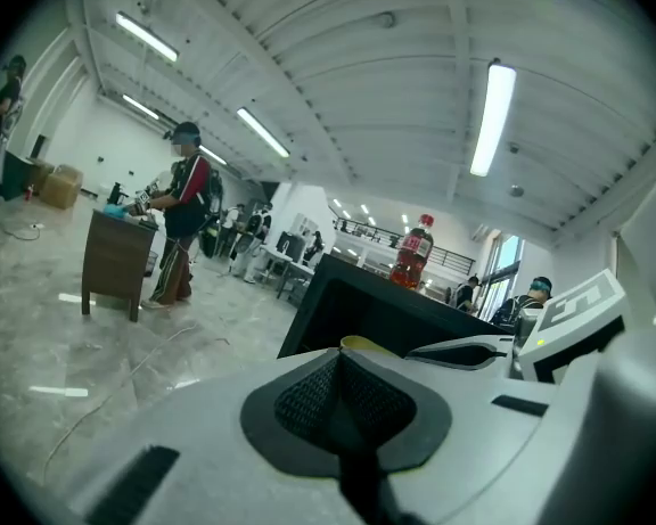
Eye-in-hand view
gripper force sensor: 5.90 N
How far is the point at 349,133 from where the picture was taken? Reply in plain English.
Roughly 2.16 m from the viewpoint.
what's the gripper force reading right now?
the gripper force sensor reads 5.90 N.
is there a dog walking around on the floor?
no, there's no dog in view.
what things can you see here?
a bottle, people, a small brown desk, cardboard boxes, ceiling lights, a cable on the floor
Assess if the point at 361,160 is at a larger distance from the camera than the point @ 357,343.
Yes
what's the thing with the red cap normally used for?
holding a drink
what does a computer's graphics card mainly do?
renders images for the display
